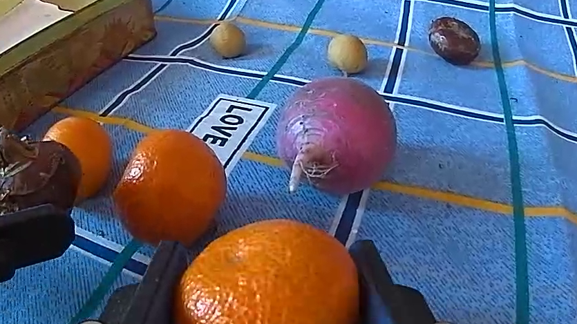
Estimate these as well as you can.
width check, the reddish-purple fruit @ (336, 130) vs 3 centimetres: is it wider
Answer in JSON. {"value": true}
What's the camera depth reading for the reddish-purple fruit @ (336, 130) (cm)? Answer in JSON. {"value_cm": 16.2}
Estimate, in the real 3D scene, the distance from the reddish-purple fruit @ (336, 130) to the large orange @ (91, 143). (in cm) Answer in JSON. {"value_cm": 10.9}
